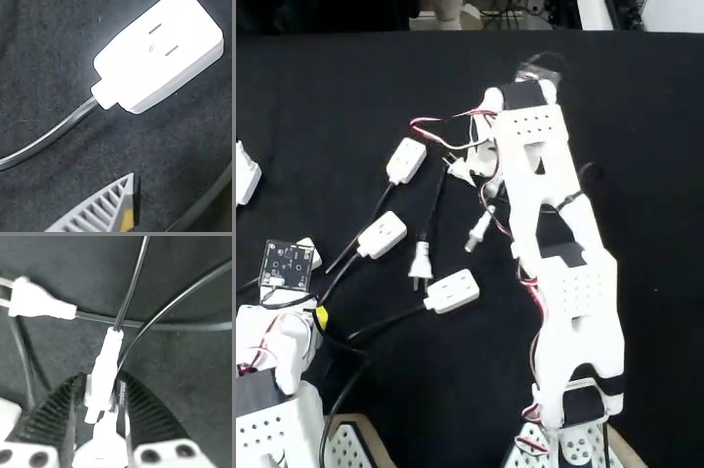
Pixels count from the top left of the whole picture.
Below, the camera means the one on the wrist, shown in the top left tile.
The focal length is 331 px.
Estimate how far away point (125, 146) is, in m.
0.150
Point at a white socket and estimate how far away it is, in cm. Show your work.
Location: (157, 49)
Endpoints: (97, 102), (208, 14)
Size in the image = sqrt((208 - 97)^2 + (102 - 14)^2) = 142 px
Real size: about 5.7 cm
Depth = focal length * real size / size in the image = 331 * 5.7 / 142 = 13.3 cm
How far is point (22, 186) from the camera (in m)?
0.161
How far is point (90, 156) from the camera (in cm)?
15.4
